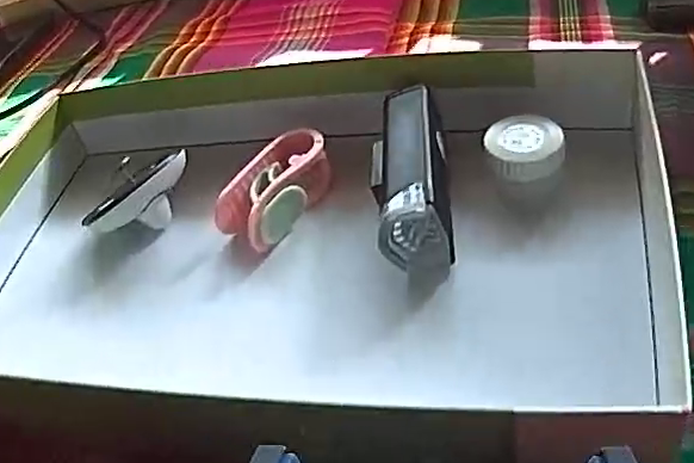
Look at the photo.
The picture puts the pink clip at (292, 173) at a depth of 9.6 inches.
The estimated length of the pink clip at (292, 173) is 1.8 inches.
